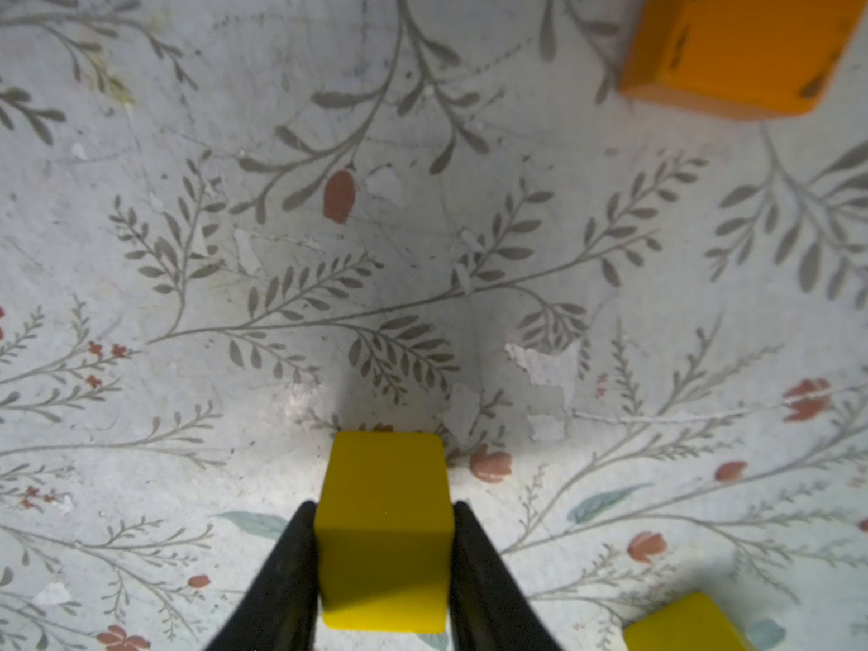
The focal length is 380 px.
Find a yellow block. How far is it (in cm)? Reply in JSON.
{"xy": [384, 514], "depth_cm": 8.1}
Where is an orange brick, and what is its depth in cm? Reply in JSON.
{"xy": [738, 46], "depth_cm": 6.2}
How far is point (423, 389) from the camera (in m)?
0.100
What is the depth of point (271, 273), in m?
0.092
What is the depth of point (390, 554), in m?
0.079
